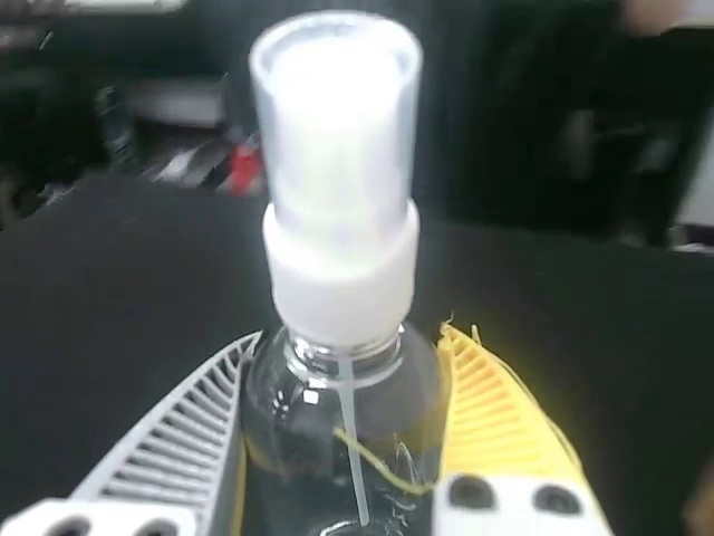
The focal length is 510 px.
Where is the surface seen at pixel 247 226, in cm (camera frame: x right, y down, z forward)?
(-9.2, -3.4, 48.2)

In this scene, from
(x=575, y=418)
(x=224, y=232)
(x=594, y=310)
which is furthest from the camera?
(x=224, y=232)

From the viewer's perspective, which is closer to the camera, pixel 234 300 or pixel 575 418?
pixel 575 418

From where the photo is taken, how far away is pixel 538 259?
0.41 meters

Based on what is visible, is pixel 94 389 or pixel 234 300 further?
pixel 234 300

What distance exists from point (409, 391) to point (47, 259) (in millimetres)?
446

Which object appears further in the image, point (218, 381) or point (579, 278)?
point (579, 278)

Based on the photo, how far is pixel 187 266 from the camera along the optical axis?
16.84 inches

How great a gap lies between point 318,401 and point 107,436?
24.0 centimetres

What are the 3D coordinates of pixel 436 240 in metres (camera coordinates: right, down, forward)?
(0.080, -0.018, 0.439)

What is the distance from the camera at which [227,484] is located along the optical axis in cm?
8.9

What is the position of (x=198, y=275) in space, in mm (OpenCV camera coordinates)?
(-119, 11, 415)

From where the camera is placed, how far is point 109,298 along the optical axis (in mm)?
396

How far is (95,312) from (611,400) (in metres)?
0.35

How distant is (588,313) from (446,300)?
9.5 cm

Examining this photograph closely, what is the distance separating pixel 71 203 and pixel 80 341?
24.8 centimetres

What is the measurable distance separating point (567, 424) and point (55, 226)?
19.01 inches

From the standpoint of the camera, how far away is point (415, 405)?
0.331 feet

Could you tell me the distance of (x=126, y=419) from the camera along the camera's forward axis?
297 mm

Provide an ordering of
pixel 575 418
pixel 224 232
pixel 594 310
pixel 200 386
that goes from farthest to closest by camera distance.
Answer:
pixel 224 232 > pixel 594 310 > pixel 575 418 > pixel 200 386

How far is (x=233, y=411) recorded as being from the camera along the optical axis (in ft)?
0.33

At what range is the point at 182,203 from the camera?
53.1 cm

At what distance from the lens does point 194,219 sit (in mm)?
499
